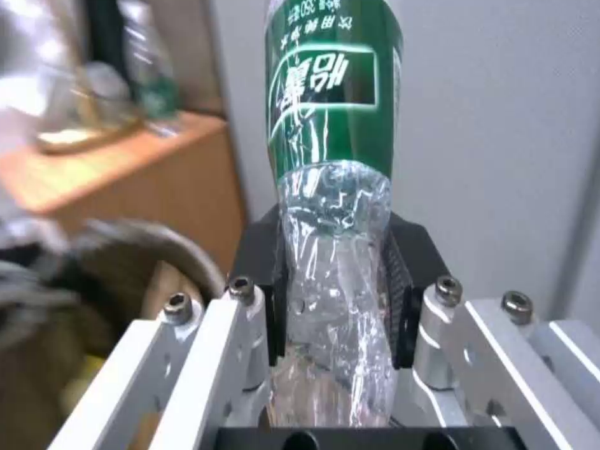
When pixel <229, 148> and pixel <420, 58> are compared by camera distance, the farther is pixel <229, 148>.
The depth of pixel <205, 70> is 0.579 metres.
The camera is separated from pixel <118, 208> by 0.491 metres.
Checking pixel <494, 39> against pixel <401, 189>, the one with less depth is pixel <494, 39>.
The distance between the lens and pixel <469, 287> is 0.345 metres.
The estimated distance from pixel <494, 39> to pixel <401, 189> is 0.146 metres.
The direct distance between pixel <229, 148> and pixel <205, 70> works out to 0.115 metres.
